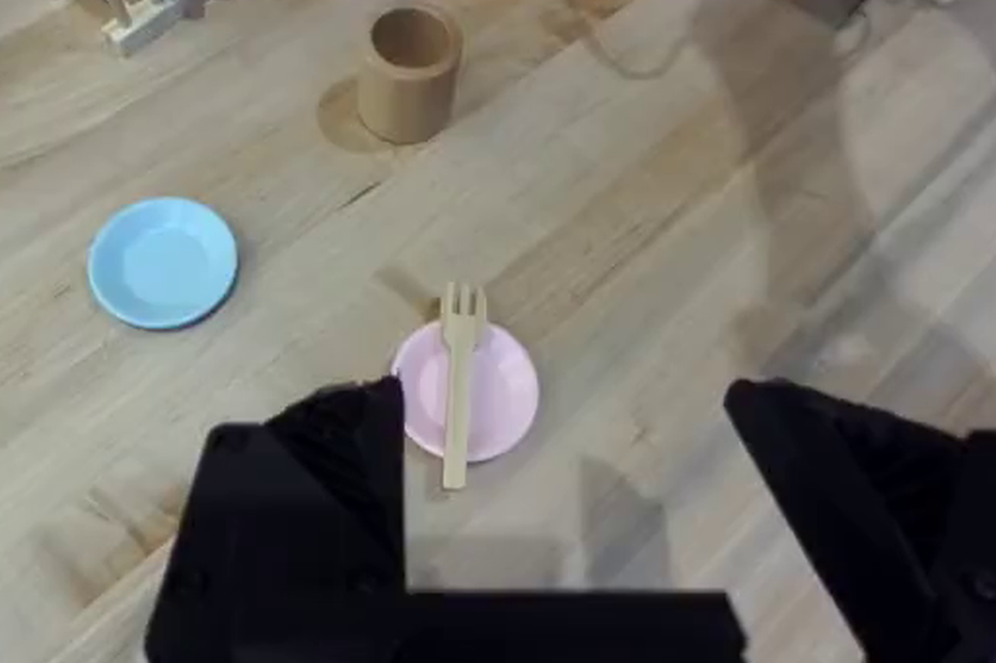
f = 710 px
### Am I right that the light-blue plate near (164, 263) is wider than 4 centimetres? Write 1 for yes and 0 for no.
1

### What's the range from the camera to the pink plate near (495, 393)? (Unit: cm)
37.9 centimetres

### Guess how far the fork near (458, 382) is from the lens. (Unit: cm)
37.4 centimetres

